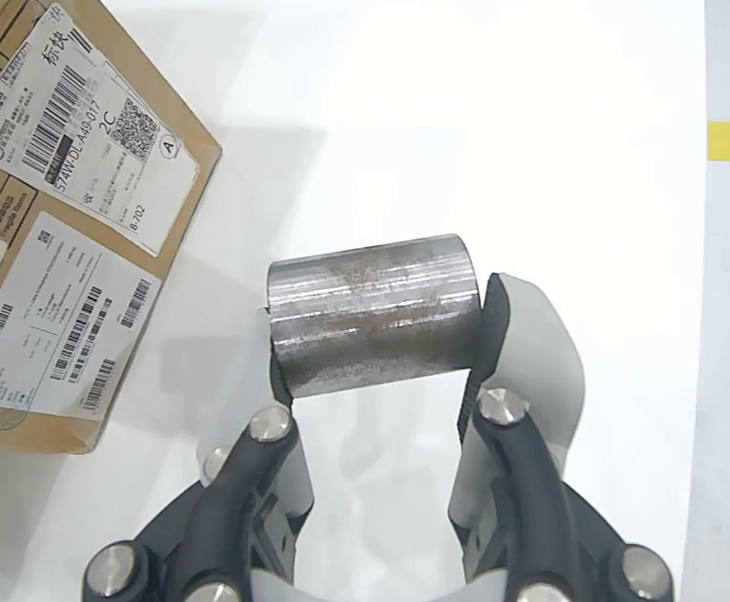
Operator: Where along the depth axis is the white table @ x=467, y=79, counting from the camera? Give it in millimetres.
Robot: Close to 306mm.
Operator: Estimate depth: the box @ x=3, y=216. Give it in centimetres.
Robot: Looks like 21.9cm.
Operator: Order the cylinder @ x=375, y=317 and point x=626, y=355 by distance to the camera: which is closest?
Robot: Should be the cylinder @ x=375, y=317.
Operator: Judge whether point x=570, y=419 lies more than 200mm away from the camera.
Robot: Nope
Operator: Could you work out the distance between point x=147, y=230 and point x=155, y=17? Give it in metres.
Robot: Best guess: 0.259m.
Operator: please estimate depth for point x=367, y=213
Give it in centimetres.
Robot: The camera is 29.6cm from point x=367, y=213.
